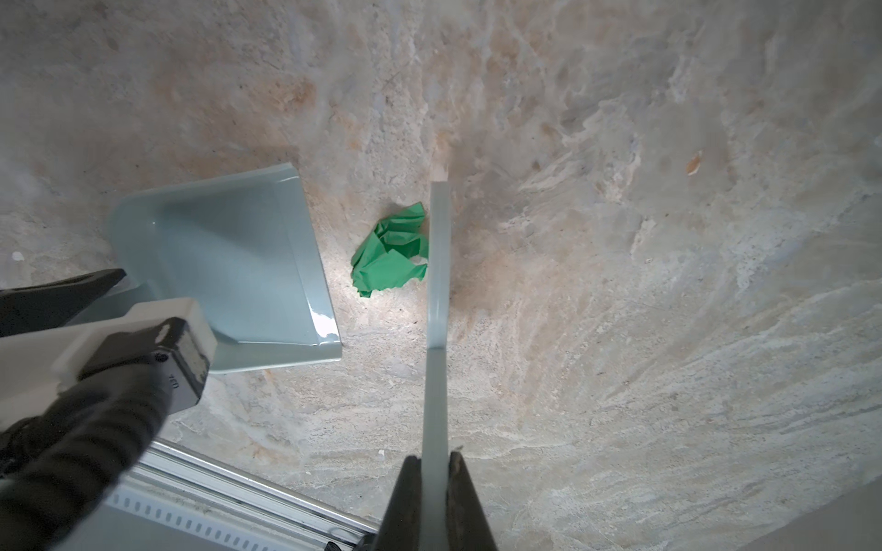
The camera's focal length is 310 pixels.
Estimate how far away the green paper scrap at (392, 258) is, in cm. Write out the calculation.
Real size ≈ 4.0 cm
Opposite edges: (380, 221), (402, 285)
Size in pixels = √((402 − 380)² + (285 − 221)²) = 68 px
Distance = focal length × real size ÷ size in pixels = 310 × 4.0 ÷ 68 = 18.2 cm
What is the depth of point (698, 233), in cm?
19.0
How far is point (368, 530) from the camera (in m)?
0.34
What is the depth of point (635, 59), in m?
0.15
